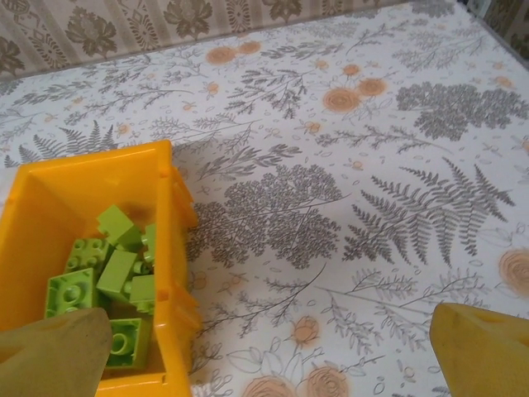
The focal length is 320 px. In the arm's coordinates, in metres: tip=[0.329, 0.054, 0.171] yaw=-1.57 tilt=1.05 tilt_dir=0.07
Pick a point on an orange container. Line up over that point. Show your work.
Orange container: pixel (58, 198)
Spot straight below the gripper: (295, 379)
Offset right in the image ≈ -0.184 m
Offset up in the image ≈ 0.128 m
Image right, in the arm's axes = (cos(yaw), sin(yaw)) = (cos(-1.57), sin(-1.57)) = (0.001, -1.000)
Image up, in the arm's axes = (-sin(yaw), cos(yaw)) = (1.000, 0.001)
Move = offset right × image right + offset up × image up = -0.184 × (0.001, -1.000) + 0.128 × (1.000, 0.001) = (0.128, 0.184) m
Goal = tip + move = (0.329, 0.054) + (0.128, 0.184) = (0.457, 0.238) m
Distance to move = √(0.128² + 0.184²) = 0.224 m
Lined up before the move (within 0.02 m)? 0.224 ≥ 0.02, so no
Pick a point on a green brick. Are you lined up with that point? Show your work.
Green brick: pixel (142, 287)
Spot straight below the gripper: (295, 379)
Offset right in the image ≈ -0.104 m
Offset up in the image ≈ 0.057 m
Image right, in the arm's axes = (cos(yaw), sin(yaw)) = (cos(-1.57), sin(-1.57)) = (0.001, -1.000)
Image up, in the arm's axes = (-sin(yaw), cos(yaw)) = (1.000, 0.001)
Move = offset right × image right + offset up × image up = -0.104 × (0.001, -1.000) + 0.057 × (1.000, 0.001) = (0.057, 0.104) m
Goal = tip + move = (0.329, 0.054) + (0.057, 0.104) = (0.386, 0.158) m
Distance to move = √(0.057² + 0.104²) = 0.119 m
Lined up (within 0.02 m)? 0.119 ≥ 0.02, so no
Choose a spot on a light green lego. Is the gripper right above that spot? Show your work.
Light green lego: pixel (131, 332)
Spot straight below the gripper: (295, 379)
Offset right in the image ≈ -0.114 m
Offset up in the image ≈ 0.029 m
Image right, in the arm's axes = (cos(yaw), sin(yaw)) = (cos(-1.57), sin(-1.57)) = (0.001, -1.000)
Image up, in the arm's axes = (-sin(yaw), cos(yaw)) = (1.000, 0.001)
Move = offset right × image right + offset up × image up = -0.114 × (0.001, -1.000) + 0.029 × (1.000, 0.001) = (0.029, 0.114) m
Goal = tip + move = (0.329, 0.054) + (0.029, 0.114) = (0.358, 0.168) m
Distance to move = √(0.029² + 0.114²) = 0.118 m
Lined up (within 0.02 m)? 0.118 ≥ 0.02, so no
